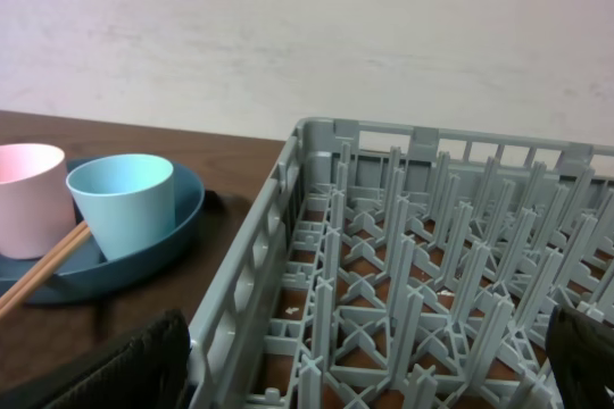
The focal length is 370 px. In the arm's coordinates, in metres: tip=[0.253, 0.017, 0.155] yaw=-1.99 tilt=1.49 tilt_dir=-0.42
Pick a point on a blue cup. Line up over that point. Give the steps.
Blue cup: pixel (129, 194)
Where the gripper would land: below the image
Gap right in the image ≈ -0.170 m
Gap up in the image ≈ 0.175 m
Image right, in the arm's axes = (cos(yaw), sin(yaw)) = (cos(-1.99), sin(-1.99)) = (-0.407, -0.913)
Image up, in the arm's axes = (-sin(yaw), cos(yaw)) = (0.913, -0.407)
Move = gap right × image right + gap up × image up = -0.170 × (-0.407, -0.913) + 0.175 × (0.913, -0.407) = (0.229, 0.084) m
Target = tip + move = (0.253, 0.017) + (0.229, 0.084) = (0.482, 0.101) m
Length of the move = √(0.229² + 0.084²) = 0.244 m
Lined up before moving (within 0.02 m)? 0.244 ≥ 0.02, so no
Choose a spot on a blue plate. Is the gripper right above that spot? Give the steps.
Blue plate: pixel (91, 276)
Where the gripper would land: below the image
Gap right in the image ≈ -0.189 m
Gap up in the image ≈ 0.138 m
Image right, in the arm's axes = (cos(yaw), sin(yaw)) = (cos(-1.99), sin(-1.99)) = (-0.407, -0.913)
Image up, in the arm's axes = (-sin(yaw), cos(yaw)) = (0.913, -0.407)
Move = gap right × image right + gap up × image up = -0.189 × (-0.407, -0.913) + 0.138 × (0.913, -0.407) = (0.203, 0.116) m
Target = tip + move = (0.253, 0.017) + (0.203, 0.116) = (0.456, 0.133) m
Length of the move = √(0.203² + 0.116²) = 0.234 m
Lined up (within 0.02 m)? 0.234 ≥ 0.02, so no
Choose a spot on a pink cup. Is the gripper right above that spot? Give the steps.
Pink cup: pixel (35, 198)
Where the gripper would land: below the image
Gap right in the image ≈ -0.254 m
Gap up in the image ≈ 0.186 m
Image right, in the arm's axes = (cos(yaw), sin(yaw)) = (cos(-1.99), sin(-1.99)) = (-0.407, -0.913)
Image up, in the arm's axes = (-sin(yaw), cos(yaw)) = (0.913, -0.407)
Move = gap right × image right + gap up × image up = -0.254 × (-0.407, -0.913) + 0.186 × (0.913, -0.407) = (0.273, 0.156) m
Target = tip + move = (0.253, 0.017) + (0.273, 0.156) = (0.526, 0.173) m
Length of the move = √(0.273² + 0.156²) = 0.314 m
Lined up (within 0.02 m)? 0.314 ≥ 0.02, so no
